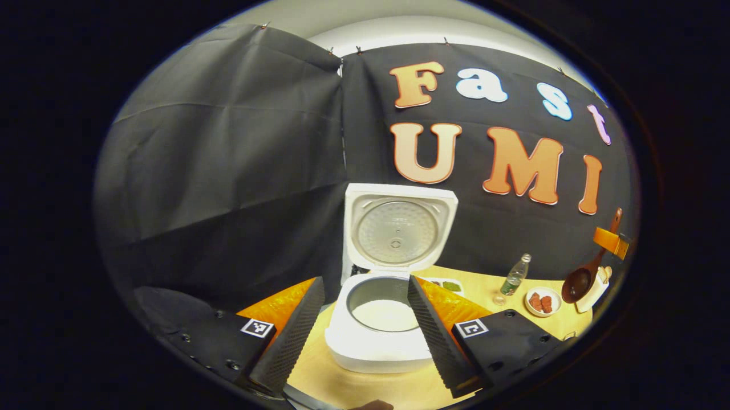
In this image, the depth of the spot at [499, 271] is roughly 63.7 cm.
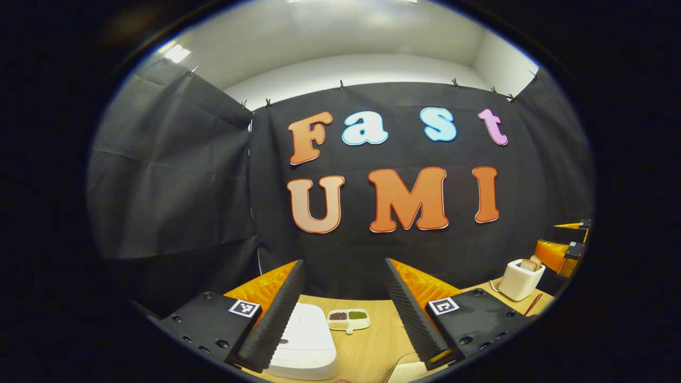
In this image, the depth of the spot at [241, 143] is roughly 99.3 cm.
